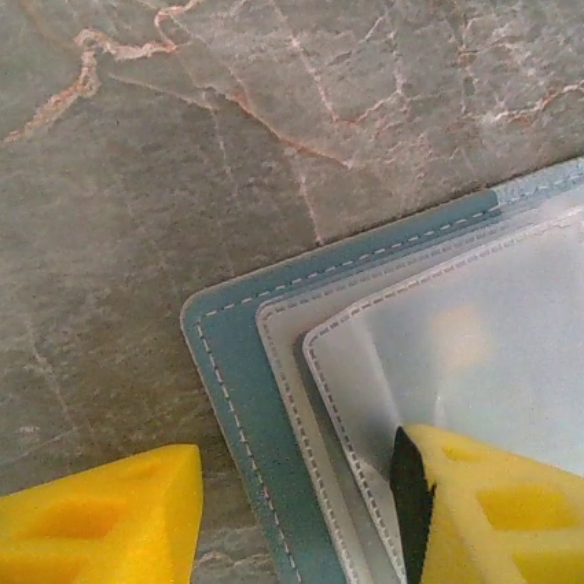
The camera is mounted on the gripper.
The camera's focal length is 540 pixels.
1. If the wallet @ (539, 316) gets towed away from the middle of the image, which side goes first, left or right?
Right.
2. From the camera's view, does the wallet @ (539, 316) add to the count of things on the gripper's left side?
No.
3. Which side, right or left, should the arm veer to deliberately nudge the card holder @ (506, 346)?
Right.
